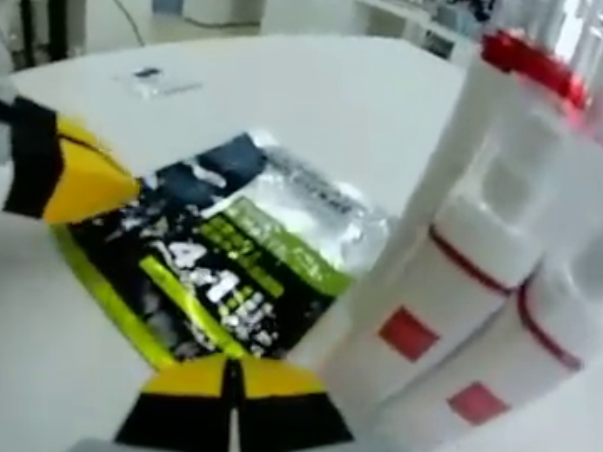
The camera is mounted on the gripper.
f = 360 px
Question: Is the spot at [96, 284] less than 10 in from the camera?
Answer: yes

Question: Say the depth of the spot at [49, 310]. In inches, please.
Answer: Around 4.5 in.

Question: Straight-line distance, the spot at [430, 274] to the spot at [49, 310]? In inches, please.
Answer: I'd say 5.5 in.

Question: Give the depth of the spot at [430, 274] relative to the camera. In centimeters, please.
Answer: Approximately 8.4 cm.

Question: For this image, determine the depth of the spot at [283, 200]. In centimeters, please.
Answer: 21.3 cm from the camera.

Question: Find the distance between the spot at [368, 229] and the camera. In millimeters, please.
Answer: I'd say 219 mm.

